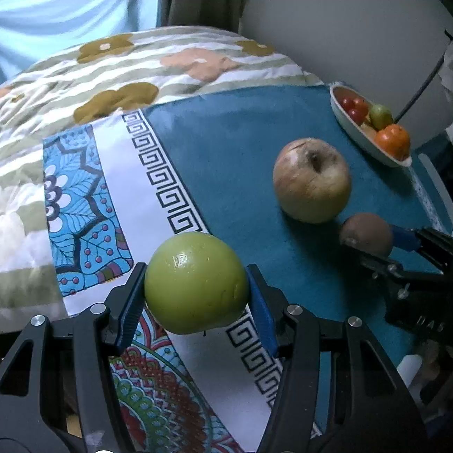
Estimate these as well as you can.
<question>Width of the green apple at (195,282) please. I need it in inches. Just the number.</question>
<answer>1.9</answer>
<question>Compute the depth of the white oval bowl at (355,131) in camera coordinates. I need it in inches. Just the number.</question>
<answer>9.1</answer>
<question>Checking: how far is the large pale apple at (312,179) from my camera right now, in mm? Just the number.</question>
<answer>140</answer>
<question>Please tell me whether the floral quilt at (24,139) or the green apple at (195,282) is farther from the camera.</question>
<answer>floral quilt</answer>
